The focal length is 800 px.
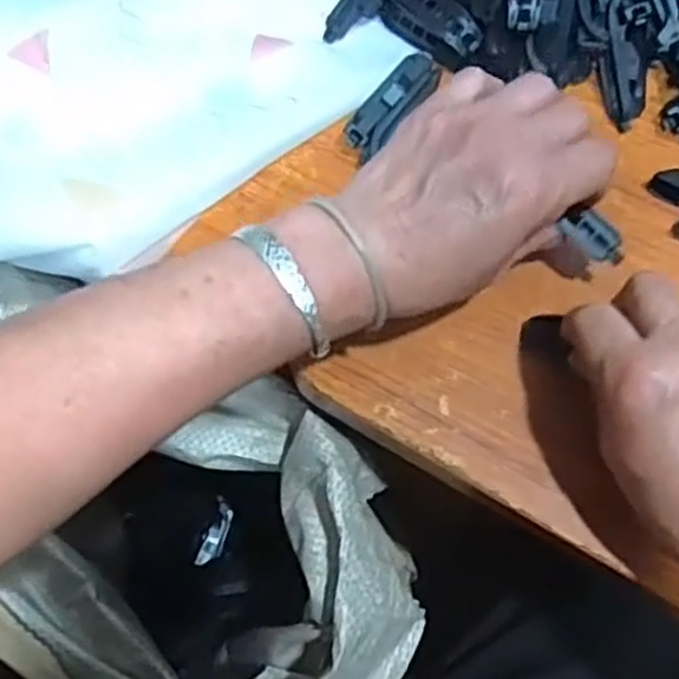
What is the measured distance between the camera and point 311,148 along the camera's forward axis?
0.45 metres

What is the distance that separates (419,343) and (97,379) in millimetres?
178

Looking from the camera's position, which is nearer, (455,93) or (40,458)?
(40,458)

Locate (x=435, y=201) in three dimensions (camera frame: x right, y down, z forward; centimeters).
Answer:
(3.9, -5.7, 32.9)

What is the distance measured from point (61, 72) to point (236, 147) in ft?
0.35

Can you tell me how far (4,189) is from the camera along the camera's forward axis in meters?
0.43

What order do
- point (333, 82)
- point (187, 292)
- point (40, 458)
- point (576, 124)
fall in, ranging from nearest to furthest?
1. point (40, 458)
2. point (187, 292)
3. point (576, 124)
4. point (333, 82)

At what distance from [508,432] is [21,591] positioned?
28.7cm

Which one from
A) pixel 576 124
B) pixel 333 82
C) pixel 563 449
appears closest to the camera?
pixel 576 124

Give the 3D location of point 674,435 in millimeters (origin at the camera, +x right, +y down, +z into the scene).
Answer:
(125, 35, 299)

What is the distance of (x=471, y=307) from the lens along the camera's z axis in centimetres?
41.4

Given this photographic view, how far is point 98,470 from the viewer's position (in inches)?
11.46

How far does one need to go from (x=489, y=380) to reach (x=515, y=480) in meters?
0.05

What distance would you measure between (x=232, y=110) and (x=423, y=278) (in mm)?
187

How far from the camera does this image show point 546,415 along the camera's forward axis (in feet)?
1.29

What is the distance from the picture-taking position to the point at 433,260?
329mm

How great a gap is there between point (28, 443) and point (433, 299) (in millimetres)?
167

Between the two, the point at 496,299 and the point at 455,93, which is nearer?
the point at 455,93

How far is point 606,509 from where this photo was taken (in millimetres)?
378

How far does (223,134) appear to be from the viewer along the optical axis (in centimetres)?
45.0

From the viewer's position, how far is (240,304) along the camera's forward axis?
308 mm

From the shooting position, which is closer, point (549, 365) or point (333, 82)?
point (549, 365)

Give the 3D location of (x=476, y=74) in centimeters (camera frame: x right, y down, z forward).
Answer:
(6.2, -11.9, 36.0)
